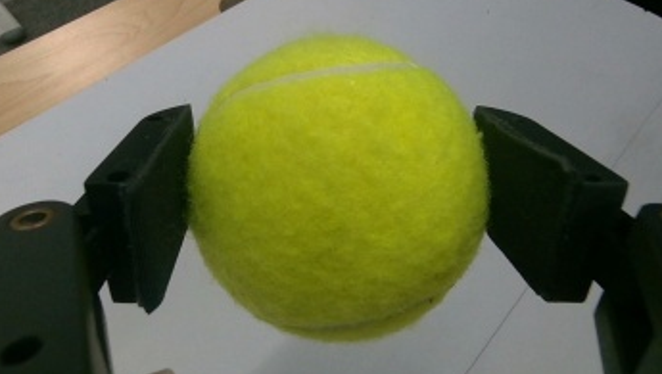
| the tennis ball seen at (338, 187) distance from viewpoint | 0.06 meters |
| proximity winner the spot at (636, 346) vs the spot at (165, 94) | The spot at (636, 346) |
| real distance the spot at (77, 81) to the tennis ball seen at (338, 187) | 0.34 meters |
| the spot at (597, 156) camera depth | 0.30 meters |
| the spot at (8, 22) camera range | 1.16 meters |
